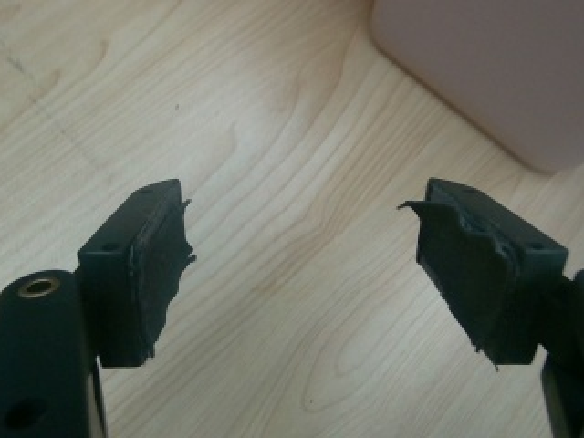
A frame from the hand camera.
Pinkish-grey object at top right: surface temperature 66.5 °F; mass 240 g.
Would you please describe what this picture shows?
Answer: Two dark gripper fingers with ragged-edged pads are held open above a light wood-grain surface, with part of a smooth pinkish-grey object with a rounded corner at the top right.
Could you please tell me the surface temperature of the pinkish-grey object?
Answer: Its surface temperature is 66.5 °F.
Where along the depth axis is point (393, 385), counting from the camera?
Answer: around 18.1 cm
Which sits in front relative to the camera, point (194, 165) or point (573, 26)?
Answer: point (573, 26)
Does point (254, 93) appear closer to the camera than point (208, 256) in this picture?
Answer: no
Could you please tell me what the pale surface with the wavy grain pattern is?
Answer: A light wood-grain surface
